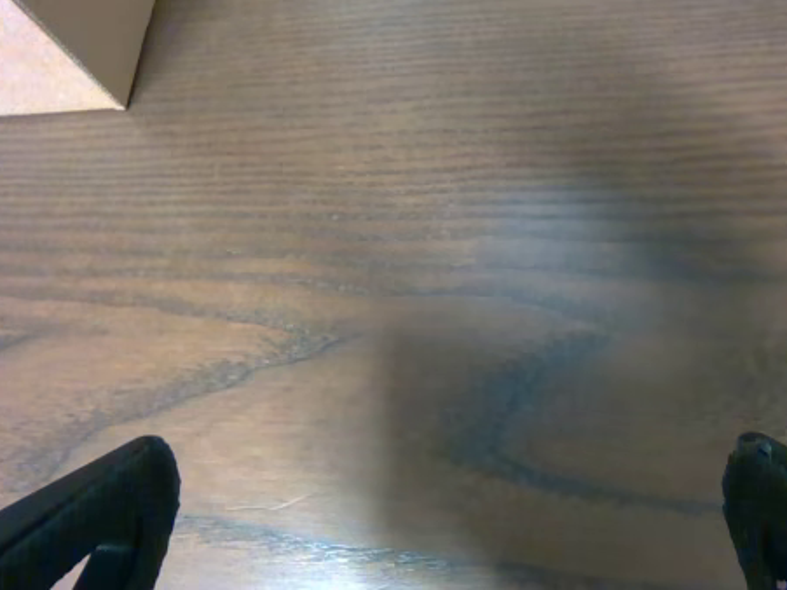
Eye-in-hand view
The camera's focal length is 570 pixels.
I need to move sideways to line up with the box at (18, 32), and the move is 5.9 inches left.
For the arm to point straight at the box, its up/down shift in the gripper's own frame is 2.6 inches up.
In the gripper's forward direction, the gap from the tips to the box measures 5.5 inches.
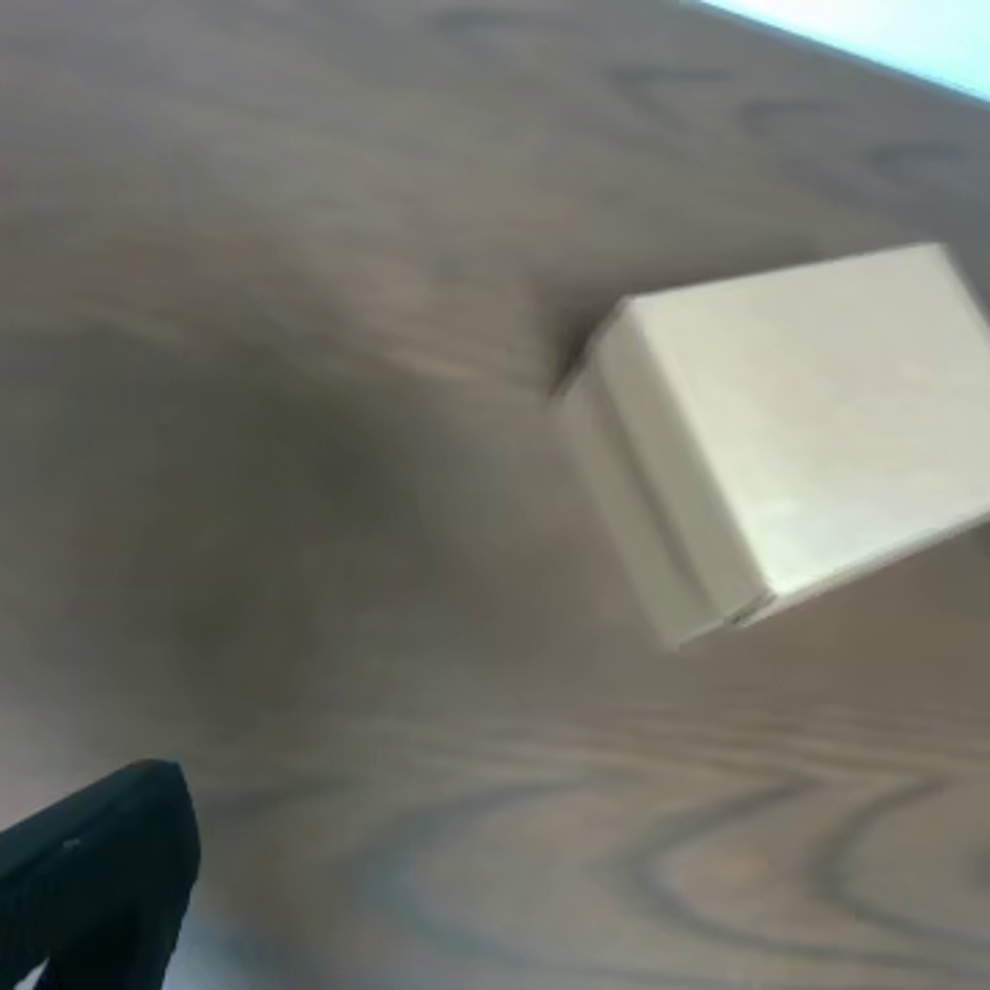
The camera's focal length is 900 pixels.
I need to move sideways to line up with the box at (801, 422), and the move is 3.3 inches right.
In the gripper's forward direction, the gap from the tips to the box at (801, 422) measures 10.8 inches.
